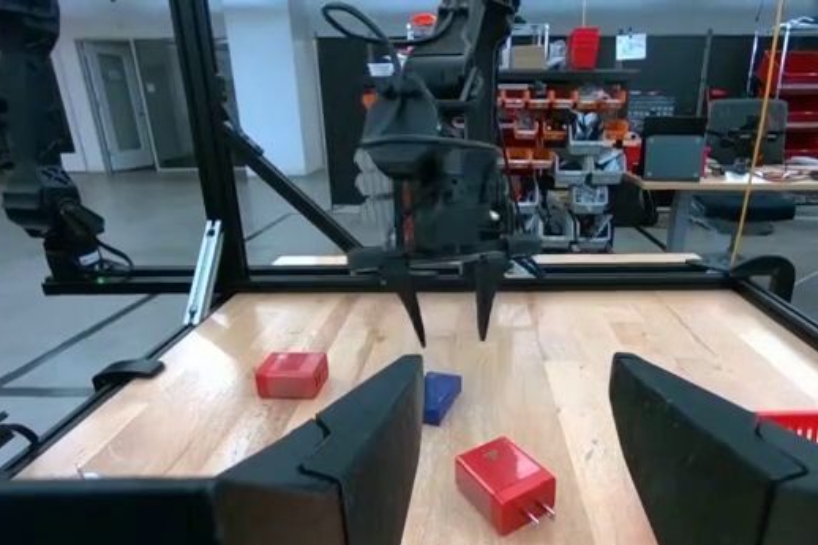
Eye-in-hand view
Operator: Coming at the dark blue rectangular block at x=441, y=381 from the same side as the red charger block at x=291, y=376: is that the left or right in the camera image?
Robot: left
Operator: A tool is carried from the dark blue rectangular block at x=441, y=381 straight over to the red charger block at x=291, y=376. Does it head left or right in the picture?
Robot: left
